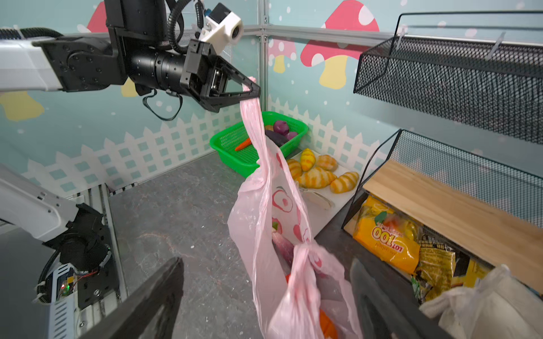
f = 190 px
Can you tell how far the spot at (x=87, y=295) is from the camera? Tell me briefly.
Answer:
Somewhere near 41 cm.
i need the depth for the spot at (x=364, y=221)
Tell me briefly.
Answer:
I'd estimate 46 cm.
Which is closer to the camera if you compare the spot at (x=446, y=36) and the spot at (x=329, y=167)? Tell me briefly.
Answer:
The spot at (x=446, y=36) is nearer the lens.
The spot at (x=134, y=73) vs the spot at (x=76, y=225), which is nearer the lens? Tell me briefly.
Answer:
The spot at (x=134, y=73) is in front.
